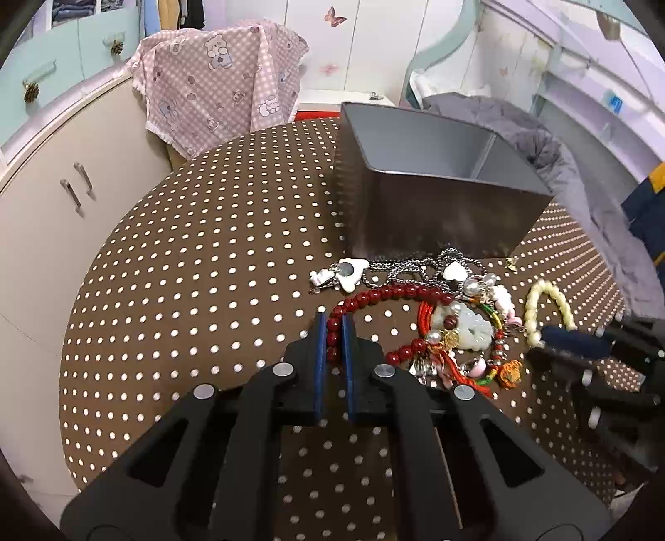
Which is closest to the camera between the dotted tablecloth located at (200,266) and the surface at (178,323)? surface at (178,323)
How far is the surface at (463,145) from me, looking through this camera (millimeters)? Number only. 195
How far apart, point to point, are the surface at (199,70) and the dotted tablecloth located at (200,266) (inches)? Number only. 33.8
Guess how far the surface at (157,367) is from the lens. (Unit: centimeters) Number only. 10.4
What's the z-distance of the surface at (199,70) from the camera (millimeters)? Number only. 600
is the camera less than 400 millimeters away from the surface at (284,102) No
